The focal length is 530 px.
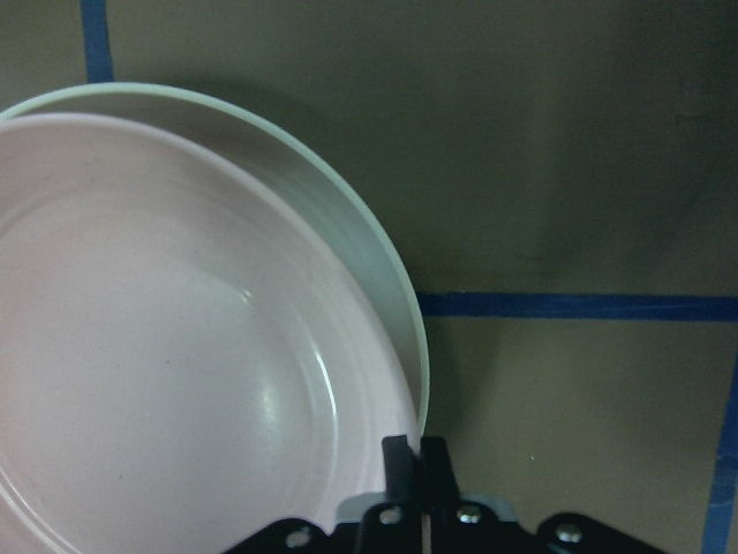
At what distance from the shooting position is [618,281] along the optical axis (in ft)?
0.652

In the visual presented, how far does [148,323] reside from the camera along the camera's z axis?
0.204 metres

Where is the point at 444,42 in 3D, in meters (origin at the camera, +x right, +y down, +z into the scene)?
(0.024, -0.080, 0.183)

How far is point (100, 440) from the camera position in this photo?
217 mm

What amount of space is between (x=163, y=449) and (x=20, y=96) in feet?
0.479

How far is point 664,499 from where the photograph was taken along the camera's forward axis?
21.8 centimetres

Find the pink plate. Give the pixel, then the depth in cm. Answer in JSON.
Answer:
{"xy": [150, 346], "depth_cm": 20.6}

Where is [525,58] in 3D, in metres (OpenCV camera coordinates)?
(0.052, -0.075, 0.183)

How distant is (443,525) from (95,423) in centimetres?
16.5

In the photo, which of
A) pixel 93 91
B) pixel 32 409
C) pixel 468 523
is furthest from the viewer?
pixel 32 409

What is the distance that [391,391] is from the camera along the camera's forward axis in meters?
0.180

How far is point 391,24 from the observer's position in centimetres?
18.3

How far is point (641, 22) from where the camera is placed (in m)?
0.178

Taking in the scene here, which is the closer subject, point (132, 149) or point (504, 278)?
point (132, 149)

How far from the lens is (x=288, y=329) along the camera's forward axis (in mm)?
197

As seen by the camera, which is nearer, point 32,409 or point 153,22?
point 153,22

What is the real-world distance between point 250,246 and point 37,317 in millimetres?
92

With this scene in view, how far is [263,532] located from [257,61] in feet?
0.501
